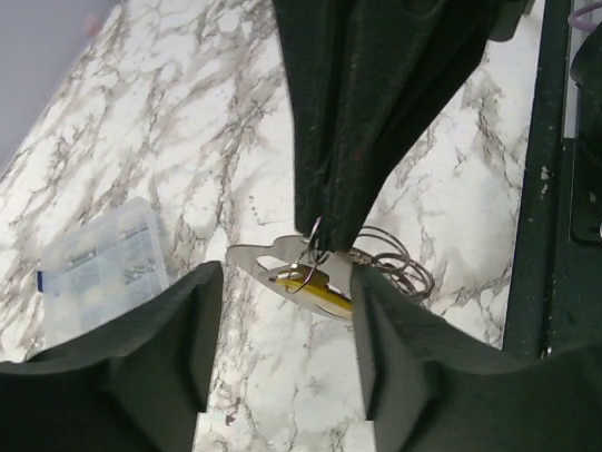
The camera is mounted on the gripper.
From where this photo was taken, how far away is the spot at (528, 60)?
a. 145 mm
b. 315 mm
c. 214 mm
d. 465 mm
d.
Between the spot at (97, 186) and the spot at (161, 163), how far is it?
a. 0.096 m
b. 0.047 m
a.
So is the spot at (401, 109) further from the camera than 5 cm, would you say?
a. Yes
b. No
a.
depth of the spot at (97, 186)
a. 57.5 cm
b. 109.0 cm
a.
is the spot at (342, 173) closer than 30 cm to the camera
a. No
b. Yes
b.
